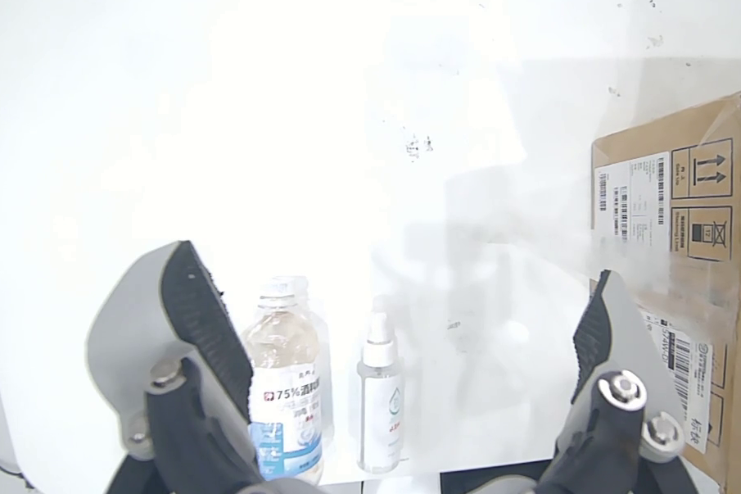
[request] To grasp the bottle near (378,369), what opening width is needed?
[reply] 3.7 cm
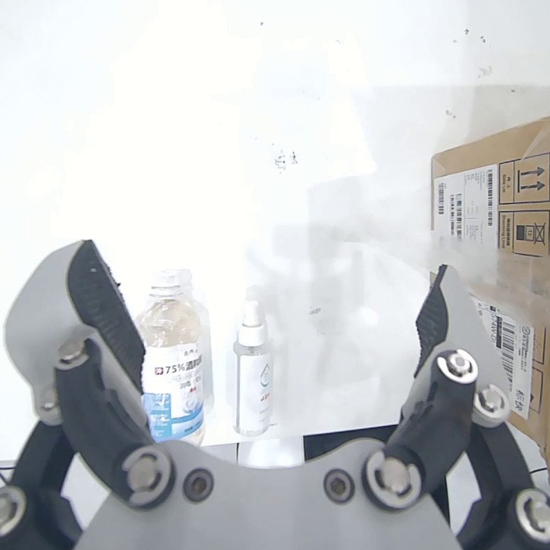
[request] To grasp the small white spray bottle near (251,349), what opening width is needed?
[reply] 3.7 cm
